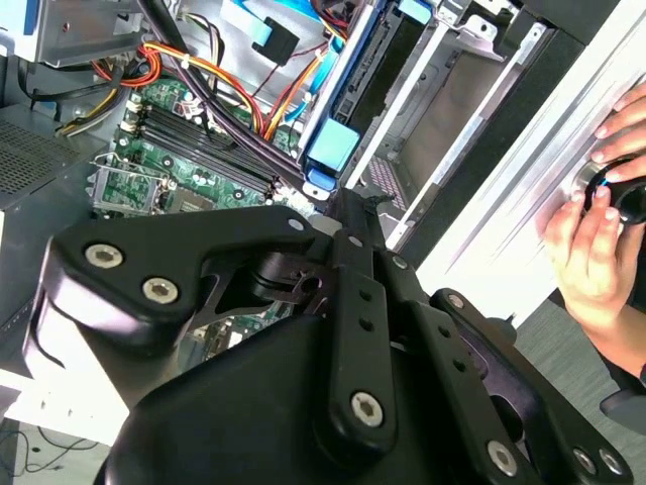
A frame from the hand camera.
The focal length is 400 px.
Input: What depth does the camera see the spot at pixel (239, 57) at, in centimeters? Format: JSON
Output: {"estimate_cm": 35.9}
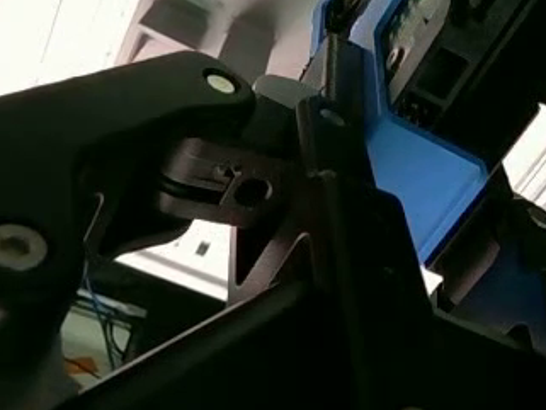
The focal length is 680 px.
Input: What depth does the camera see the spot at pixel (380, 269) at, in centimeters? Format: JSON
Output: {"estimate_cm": 8.4}
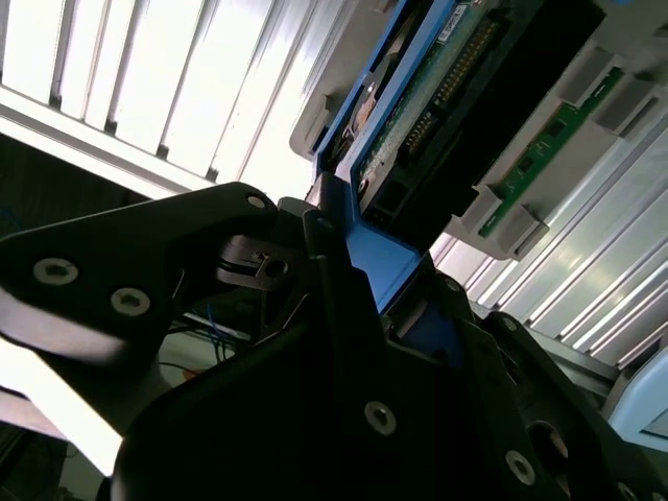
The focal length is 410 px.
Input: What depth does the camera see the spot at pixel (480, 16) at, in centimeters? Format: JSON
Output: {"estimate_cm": 10.5}
